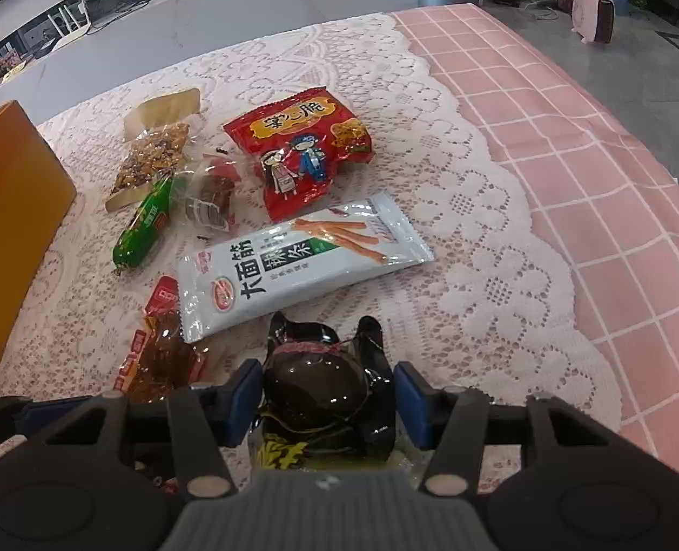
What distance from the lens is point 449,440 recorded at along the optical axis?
7.2 centimetres

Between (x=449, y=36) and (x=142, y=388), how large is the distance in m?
0.45

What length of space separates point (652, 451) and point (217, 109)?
41.9cm

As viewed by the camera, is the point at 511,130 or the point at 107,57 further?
the point at 107,57

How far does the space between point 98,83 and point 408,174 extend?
5.714 feet

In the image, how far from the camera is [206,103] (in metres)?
0.36

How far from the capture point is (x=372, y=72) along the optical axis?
1.144 ft

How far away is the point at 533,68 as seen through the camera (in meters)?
0.33

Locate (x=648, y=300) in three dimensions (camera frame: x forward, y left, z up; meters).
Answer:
(0.183, -0.177, -0.014)

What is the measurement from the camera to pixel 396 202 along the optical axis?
24.7cm

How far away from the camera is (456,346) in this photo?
0.625 feet

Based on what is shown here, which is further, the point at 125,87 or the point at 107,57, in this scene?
the point at 107,57

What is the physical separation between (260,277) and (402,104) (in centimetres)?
19.5

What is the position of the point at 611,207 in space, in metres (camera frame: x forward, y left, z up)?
(0.221, -0.179, 0.045)

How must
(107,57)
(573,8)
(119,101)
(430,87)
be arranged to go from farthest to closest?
(107,57), (573,8), (119,101), (430,87)

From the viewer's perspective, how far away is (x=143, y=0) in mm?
1290

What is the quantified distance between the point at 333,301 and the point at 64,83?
1843 millimetres

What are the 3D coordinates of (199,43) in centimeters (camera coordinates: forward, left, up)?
(138.0, 56.3, 93.9)

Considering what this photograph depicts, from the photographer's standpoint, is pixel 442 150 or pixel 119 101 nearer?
pixel 442 150

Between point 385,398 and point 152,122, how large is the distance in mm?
318

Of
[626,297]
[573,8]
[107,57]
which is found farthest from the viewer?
[107,57]

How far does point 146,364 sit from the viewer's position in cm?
19.2

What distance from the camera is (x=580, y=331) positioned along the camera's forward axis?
182 millimetres
